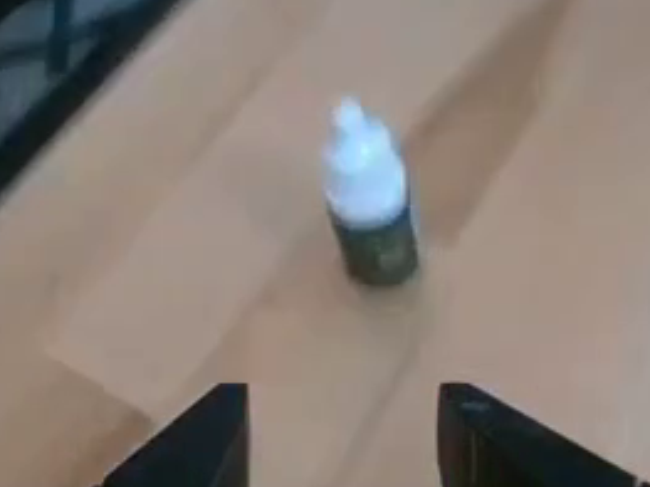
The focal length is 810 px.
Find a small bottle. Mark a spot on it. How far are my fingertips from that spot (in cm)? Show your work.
Where the fingertips would meet: at (352, 415), depth ≈ 10.9 cm
Small bottle: at (369, 186), depth ≈ 16.9 cm
Ahead = object depth - fingertip depth = 16.9 - 10.9 = 6.0 cm
Right of the fingertips ≈ 0.9 cm
Down from the fingertips ≈ -3.8 cm
Straight-line distance = sqrt(ahead^2 + right^2 + down^2) = sqrt(6.0^2 + 0.9^2 + (-3.8)^2) = 7.2 cm
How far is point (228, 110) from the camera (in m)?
0.244
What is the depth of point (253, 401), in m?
0.183
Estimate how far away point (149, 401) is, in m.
0.190
